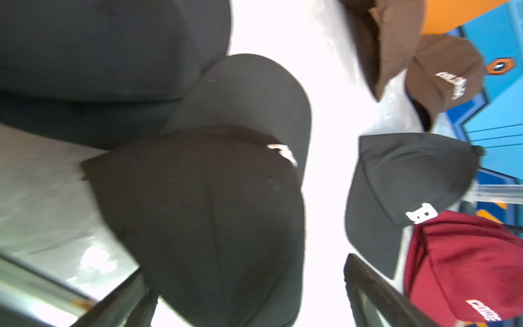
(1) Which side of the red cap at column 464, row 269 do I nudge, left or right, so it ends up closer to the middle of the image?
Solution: right
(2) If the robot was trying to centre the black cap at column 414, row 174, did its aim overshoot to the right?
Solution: no
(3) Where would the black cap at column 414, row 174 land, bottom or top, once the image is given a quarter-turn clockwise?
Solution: bottom
